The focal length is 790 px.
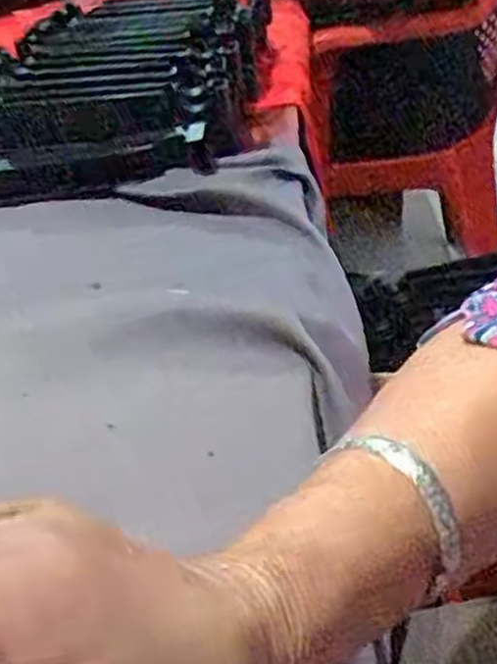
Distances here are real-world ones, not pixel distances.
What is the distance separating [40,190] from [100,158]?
0.163 ft

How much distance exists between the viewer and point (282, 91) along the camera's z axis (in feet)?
2.312

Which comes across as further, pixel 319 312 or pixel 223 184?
pixel 223 184

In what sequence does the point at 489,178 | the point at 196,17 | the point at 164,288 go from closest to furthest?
the point at 164,288 < the point at 196,17 < the point at 489,178

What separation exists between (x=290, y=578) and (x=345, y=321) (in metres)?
0.276

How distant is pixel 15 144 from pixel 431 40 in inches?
23.22

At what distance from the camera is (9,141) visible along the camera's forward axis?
0.567 m

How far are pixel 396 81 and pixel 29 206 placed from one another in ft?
1.971

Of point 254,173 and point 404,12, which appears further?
point 404,12

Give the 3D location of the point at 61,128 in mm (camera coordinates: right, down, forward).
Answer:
(-127, -137, 564)

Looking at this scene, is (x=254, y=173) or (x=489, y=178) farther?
(x=489, y=178)

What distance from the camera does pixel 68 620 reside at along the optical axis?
0.393ft

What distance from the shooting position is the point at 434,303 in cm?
88.8

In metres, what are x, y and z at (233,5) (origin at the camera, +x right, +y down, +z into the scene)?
(-0.011, -0.278, 0.708)

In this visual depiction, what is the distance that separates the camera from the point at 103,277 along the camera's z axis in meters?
0.470

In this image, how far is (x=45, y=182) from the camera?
0.554 meters

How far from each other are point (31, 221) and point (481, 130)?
2.610ft

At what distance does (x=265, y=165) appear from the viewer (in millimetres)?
558

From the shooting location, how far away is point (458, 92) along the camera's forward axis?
105.9 cm

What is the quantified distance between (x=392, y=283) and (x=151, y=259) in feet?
1.603

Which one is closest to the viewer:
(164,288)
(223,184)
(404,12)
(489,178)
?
(164,288)

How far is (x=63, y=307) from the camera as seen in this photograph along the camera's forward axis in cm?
45.0

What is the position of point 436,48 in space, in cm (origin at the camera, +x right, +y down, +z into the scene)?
(22.9, -34.1, 97.9)
